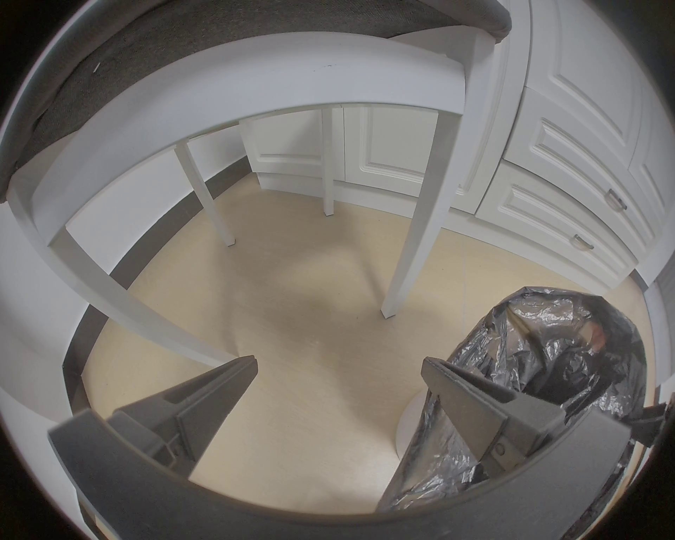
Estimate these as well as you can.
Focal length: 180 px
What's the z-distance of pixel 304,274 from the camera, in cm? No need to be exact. 44 centimetres
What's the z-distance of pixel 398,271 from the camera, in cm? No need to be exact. 26 centimetres
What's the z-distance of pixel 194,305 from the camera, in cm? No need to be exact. 39 centimetres
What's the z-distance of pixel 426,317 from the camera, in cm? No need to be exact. 36 centimetres
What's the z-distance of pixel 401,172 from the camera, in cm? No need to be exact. 45 centimetres
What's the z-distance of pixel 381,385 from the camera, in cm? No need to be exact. 29 centimetres
